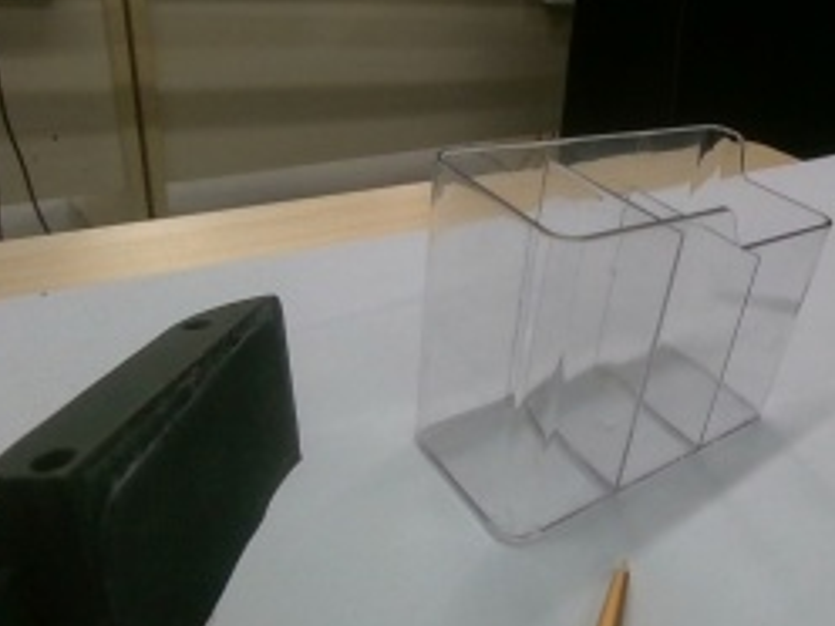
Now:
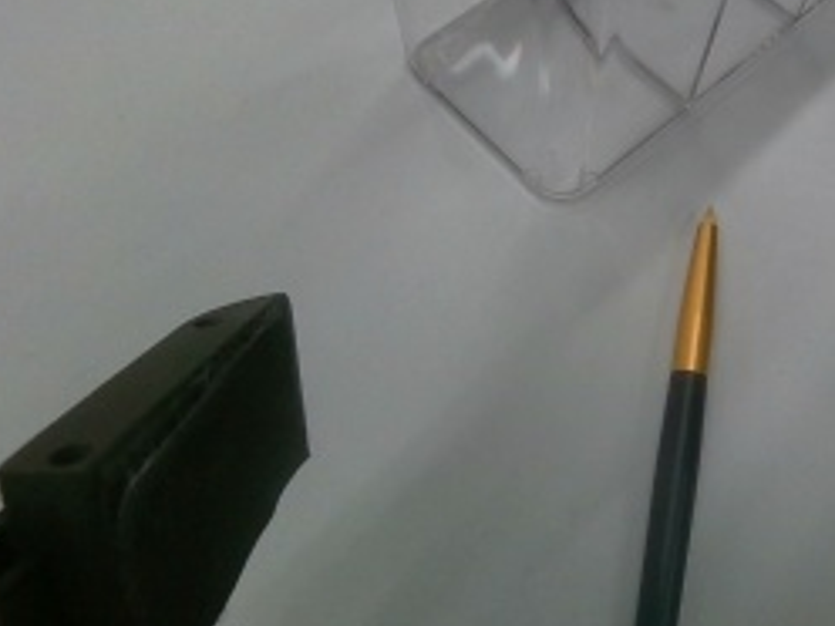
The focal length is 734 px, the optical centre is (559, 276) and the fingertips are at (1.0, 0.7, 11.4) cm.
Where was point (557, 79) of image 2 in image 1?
[519, 460]
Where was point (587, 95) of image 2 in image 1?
[538, 473]
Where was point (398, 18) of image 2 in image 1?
[417, 411]
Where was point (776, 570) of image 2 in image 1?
out of view
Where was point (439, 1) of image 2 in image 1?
[446, 404]
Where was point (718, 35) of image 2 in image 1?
[633, 442]
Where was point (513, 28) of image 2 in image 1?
[493, 426]
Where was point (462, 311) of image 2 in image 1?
[421, 611]
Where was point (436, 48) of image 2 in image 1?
[437, 431]
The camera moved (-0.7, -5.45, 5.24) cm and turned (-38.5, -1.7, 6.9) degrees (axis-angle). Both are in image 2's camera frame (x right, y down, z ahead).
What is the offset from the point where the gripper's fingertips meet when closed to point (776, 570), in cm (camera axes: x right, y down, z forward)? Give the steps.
In image 1: out of view, so can't triangulate
Depth: about 13.6 cm
Right of the camera = (x - centre x) * depth / focal length = (776 - 559) * 13.6 / 734 = 4.0 cm
Down from the camera = (y - centre y) * depth / focal length = (570 - 276) * 13.6 / 734 = 5.4 cm
From the fingertips = (right, down, depth) - fingertips = (4.0, 5.4, 13.6) - (1.0, 0.7, 11.4) = (3.0, 4.7, 2.2) cm
Is that point where the fingertips would close? no
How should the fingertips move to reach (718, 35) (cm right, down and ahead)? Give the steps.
In image 1: (633, 442)
Lens distortion: small
Corrected for the turn = (633, 442) rotated by (38.5, 1.7, -6.9) degrees = (652, -91)
Shift in y = -91 - 35 = -126 px
Pixels from centre = -91 - 276 = -367 px
Depth = (focal length * move down - pixels from centre * move ahead) / shift = (734 * (-5.45) - (-367) * 5.24) / (-126) = (-4000.3 - (-1923.08)) / (-126) = -2077.22 / (-126) = 16.5 cm
Right of the camera = (x - centre x) * depth / focal length = (718 - 559) * 16.5 / 734 = 3.6 cm
Down from the camera = (y - centre y) * depth / focal length = (35 - 276) * 16.5 / 734 = -5.4 cm
From the fingertips = (right, down, depth) - fingertips = (3.6, -5.4, 16.5) - (1.0, 0.7, 11.4) = (2.6, -6.1, 5.1) cm
Is that point where the fingertips would close? no
